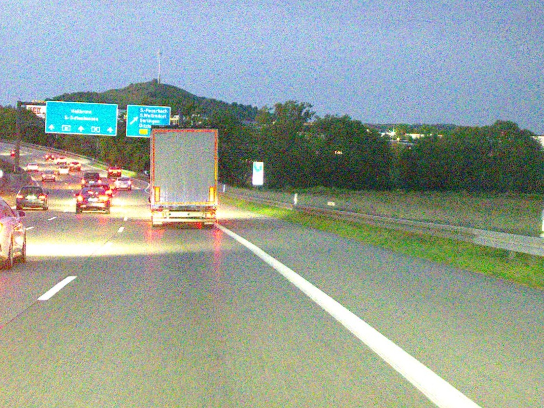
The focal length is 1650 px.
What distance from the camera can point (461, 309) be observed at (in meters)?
20.9

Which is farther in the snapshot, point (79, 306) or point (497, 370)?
point (79, 306)

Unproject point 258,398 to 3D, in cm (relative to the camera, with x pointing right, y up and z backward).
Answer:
(-10, -140, -1198)

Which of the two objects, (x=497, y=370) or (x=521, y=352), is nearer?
(x=497, y=370)

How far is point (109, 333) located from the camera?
1710 cm

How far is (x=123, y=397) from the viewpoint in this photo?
11999 millimetres

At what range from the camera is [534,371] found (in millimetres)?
14047

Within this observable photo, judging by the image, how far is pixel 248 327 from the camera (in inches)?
709

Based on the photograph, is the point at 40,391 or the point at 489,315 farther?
the point at 489,315

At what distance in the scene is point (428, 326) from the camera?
18.4m

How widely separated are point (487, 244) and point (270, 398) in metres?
24.0

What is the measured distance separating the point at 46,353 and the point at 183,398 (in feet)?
11.9

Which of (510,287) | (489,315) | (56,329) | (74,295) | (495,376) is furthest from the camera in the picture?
(510,287)

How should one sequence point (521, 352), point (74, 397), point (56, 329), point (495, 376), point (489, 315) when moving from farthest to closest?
point (489, 315), point (56, 329), point (521, 352), point (495, 376), point (74, 397)

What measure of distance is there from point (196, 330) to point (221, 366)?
362 centimetres

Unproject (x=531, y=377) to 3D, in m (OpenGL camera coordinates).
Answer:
(2.12, -1.41, -13.58)

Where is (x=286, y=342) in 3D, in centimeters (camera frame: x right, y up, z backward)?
(15, -136, -1631)

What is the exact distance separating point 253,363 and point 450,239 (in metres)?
26.0

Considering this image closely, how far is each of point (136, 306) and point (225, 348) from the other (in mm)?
5536

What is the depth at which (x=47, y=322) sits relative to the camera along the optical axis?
1839 centimetres

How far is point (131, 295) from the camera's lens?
23473mm

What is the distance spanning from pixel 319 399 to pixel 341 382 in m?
1.02

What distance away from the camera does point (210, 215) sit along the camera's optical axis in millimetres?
61562
